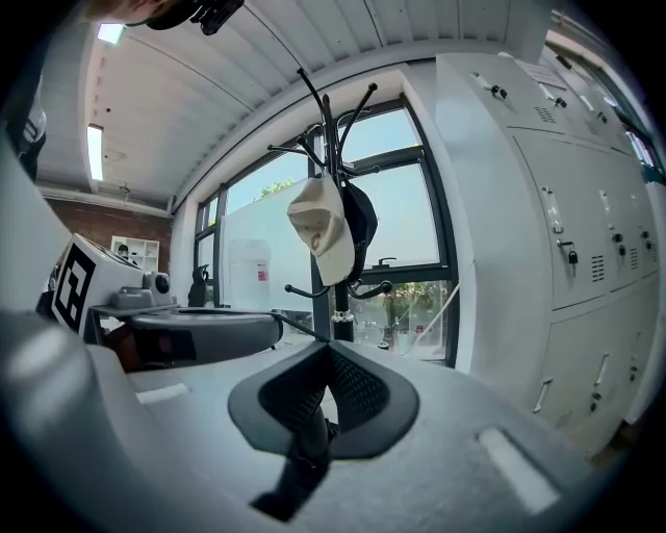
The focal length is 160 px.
Question: Estimate the distance from the camera to the spot at pixel (280, 211). Roughly is fine.
Answer: approximately 56 inches

Question: How much distance separates the camera from the spot at pixel (406, 160)? Roughly is fine.
Answer: approximately 37 inches

Question: distance camera the spot at pixel (373, 147)
Roughly is fine.
Answer: approximately 43 inches

Question: Is the spot at pixel (315, 263) out past 86 inches from the camera? (yes/no)
Answer: no

Question: Could you estimate how far the spot at pixel (214, 167) is from the camera? Roughly is fine.
Answer: approximately 65 inches

